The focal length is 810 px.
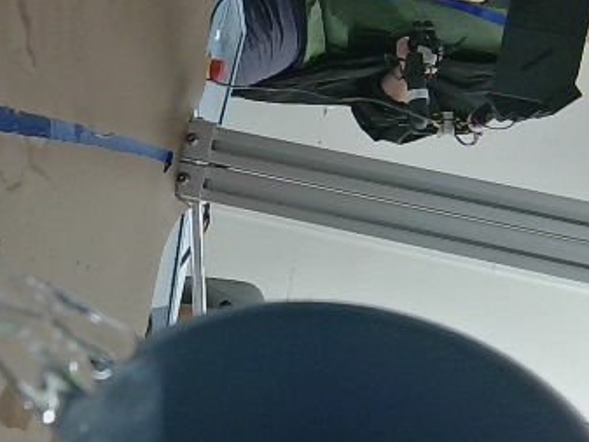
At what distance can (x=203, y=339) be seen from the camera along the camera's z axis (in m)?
0.146

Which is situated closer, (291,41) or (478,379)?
(478,379)

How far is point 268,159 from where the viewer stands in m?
0.639

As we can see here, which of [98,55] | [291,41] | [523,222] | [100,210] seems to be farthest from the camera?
[291,41]

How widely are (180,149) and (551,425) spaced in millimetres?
522

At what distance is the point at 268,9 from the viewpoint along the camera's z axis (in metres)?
1.506

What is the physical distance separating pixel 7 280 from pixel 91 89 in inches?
4.92

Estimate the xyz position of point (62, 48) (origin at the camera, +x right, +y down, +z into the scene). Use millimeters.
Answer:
(-107, -80, 363)

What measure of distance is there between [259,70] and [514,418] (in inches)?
57.00

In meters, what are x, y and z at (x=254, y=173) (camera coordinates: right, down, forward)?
(-0.032, -0.038, 0.639)

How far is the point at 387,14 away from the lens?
5.238ft

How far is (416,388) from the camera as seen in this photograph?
0.509ft

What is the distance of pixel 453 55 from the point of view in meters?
1.642

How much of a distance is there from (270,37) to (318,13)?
11.7 centimetres

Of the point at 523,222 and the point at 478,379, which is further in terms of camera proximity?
the point at 523,222

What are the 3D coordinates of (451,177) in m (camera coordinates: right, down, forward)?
(0.121, -0.034, 0.633)

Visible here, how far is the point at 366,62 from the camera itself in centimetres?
165.2

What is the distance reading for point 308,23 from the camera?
61.62 inches

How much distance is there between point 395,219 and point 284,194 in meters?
0.089

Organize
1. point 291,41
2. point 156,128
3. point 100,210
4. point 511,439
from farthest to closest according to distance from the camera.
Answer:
point 291,41 → point 156,128 → point 100,210 → point 511,439

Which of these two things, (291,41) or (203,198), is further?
(291,41)

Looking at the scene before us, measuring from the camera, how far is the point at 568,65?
1.248m

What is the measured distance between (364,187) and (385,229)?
36 millimetres
